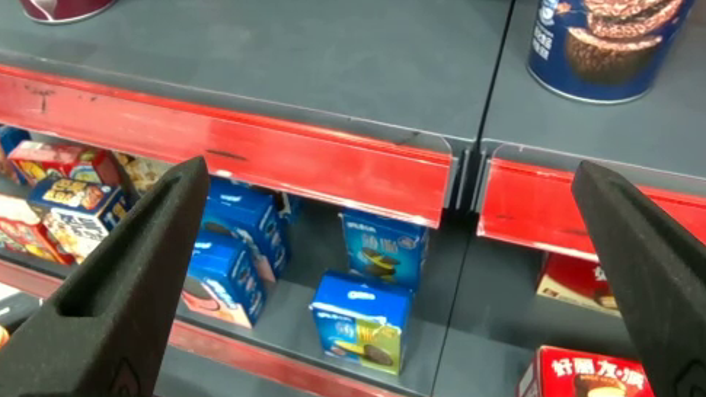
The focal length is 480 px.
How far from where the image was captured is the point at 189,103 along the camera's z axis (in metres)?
0.278

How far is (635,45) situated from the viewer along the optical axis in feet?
0.726

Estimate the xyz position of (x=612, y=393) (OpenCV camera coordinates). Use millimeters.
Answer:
(236, 178, 431)

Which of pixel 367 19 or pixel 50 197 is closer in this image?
pixel 367 19

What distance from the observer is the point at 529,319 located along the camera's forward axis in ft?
1.872

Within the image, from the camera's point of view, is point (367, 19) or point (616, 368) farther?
point (616, 368)

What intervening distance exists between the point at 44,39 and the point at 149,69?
0.096 meters

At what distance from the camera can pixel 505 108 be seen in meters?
0.249

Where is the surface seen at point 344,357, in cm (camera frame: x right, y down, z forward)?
(-1.0, 18.4, 55.5)

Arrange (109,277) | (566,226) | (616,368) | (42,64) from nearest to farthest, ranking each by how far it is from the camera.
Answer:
(109,277), (566,226), (42,64), (616,368)

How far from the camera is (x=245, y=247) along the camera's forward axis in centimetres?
54.3

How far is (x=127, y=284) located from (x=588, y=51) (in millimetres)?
231

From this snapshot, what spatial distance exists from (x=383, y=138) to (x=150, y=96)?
0.144 metres

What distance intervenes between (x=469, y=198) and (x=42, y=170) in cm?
69.4

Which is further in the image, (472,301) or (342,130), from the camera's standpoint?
(472,301)

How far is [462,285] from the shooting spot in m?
0.604

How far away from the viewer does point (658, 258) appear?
8.7 cm

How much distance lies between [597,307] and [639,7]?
1.490 ft

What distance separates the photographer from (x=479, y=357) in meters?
0.550

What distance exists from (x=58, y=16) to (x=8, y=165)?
54.1cm

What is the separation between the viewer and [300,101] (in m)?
0.267

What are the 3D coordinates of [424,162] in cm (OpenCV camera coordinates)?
(3.6, -1.8, 24.0)

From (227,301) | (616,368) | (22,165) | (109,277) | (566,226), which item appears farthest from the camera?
(22,165)
